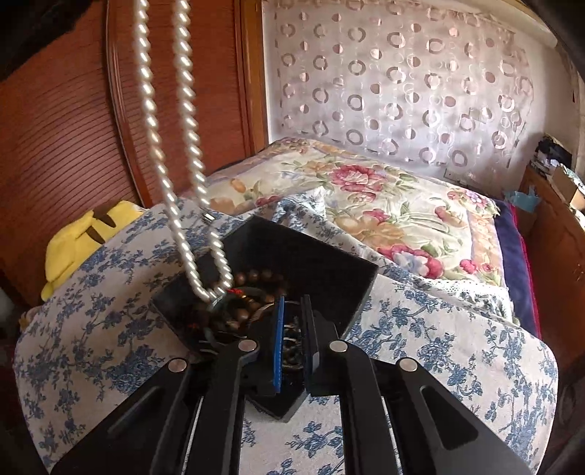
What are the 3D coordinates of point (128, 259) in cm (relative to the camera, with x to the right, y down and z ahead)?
(-23.1, 1.8, 25.9)

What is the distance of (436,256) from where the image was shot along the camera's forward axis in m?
0.607

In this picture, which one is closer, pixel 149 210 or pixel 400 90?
pixel 149 210

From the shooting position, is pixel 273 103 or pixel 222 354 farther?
pixel 273 103

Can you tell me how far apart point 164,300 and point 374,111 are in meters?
1.961

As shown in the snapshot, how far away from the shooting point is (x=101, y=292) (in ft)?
0.709

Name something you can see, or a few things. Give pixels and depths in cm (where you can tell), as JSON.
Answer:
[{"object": "blue-flowered white cloth", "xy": [439, 351], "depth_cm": 15.4}, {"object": "ribbed wooden wardrobe", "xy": [66, 139]}, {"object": "yellow plush toy", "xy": [84, 234]}, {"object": "black box", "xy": [314, 263], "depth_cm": 19.1}, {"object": "pearl necklace", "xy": [193, 151]}, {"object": "padded quilt", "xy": [384, 205], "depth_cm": 83.3}]

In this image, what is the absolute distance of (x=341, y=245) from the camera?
0.513 m

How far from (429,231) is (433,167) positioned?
1.254 m

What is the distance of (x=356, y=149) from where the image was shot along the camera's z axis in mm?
1828

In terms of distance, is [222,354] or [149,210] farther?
[149,210]

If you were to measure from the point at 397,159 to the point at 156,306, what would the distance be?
201.1cm

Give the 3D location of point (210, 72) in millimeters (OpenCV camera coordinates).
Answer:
(-387, -841, 793)

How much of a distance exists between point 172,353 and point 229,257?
0.354 feet

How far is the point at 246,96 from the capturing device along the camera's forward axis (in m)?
1.049

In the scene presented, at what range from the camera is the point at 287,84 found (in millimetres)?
1712

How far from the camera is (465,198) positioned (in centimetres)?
86.9

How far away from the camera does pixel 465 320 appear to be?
0.557 ft
